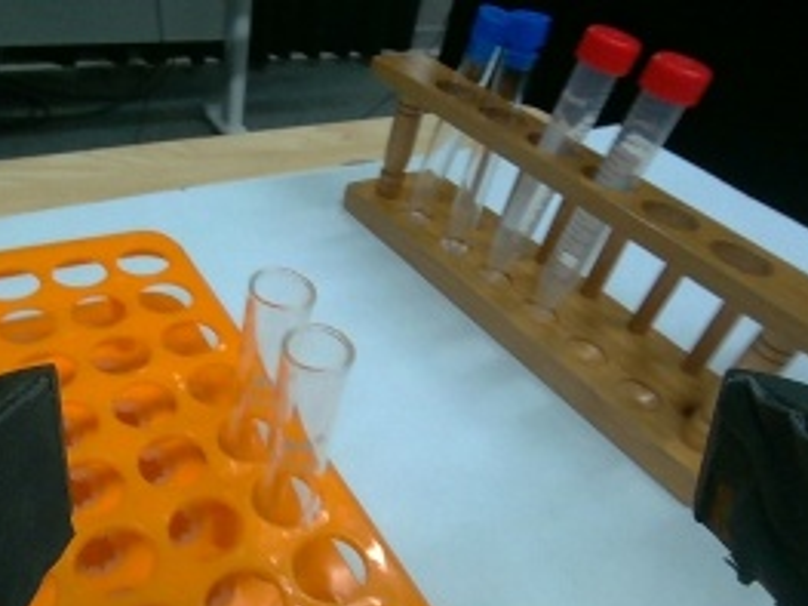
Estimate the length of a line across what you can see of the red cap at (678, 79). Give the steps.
Physical size ≈ 2.1 cm
Edges: (648, 67), (705, 90)
Size in the image = √((705 − 648)² + (90 − 67)²) = 61 px
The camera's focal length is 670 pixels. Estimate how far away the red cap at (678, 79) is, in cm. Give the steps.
Depth = focal length × physical size ÷ size in the image = 670 × 2.1 ÷ 61 = 23.1 cm
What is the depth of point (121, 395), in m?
0.192
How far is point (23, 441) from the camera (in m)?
0.076
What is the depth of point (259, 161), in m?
0.461
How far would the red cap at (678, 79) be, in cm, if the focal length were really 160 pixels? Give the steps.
Depth = focal length × physical size ÷ size in the image = 160 × 2.1 ÷ 61 = 5.5 cm
